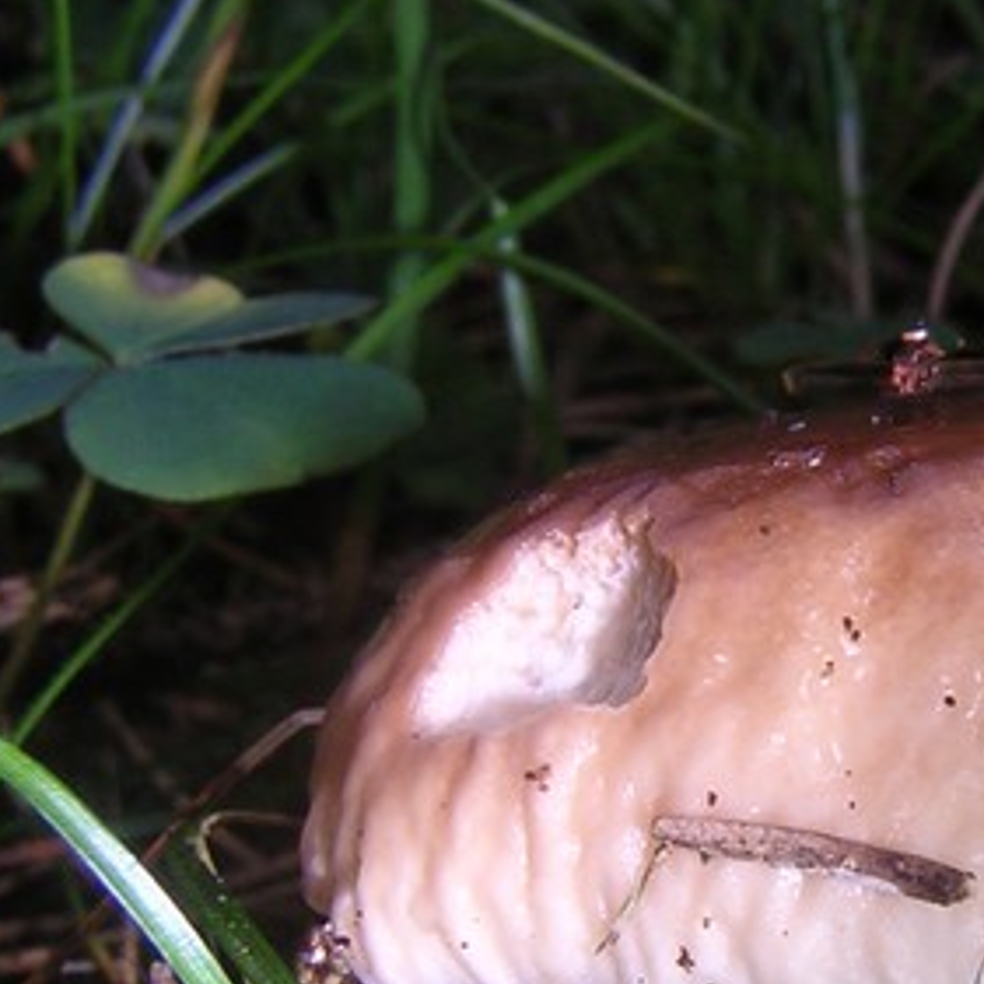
(1) Length of the straight line joining the green leaf seen at (236, 421) and the mushroom seen at (978, 845) in cm? Number only.
Solution: 10.2
(2) Length of the straight line joining the point at (432, 660) and the point at (782, 964) in cm? Number only.
Solution: 3.4
(3) Length of the straight line joining the point at (618, 751) and the point at (751, 810) in cm? Number only.
Solution: 0.9
(4) camera to the green leaf seen at (236, 421) distance pls
Use cm. Number only.
Solution: 22.5
(5) Along the viewing direction, how far away is the mushroom seen at (978, 845) in cm? Number only.
Solution: 14.8
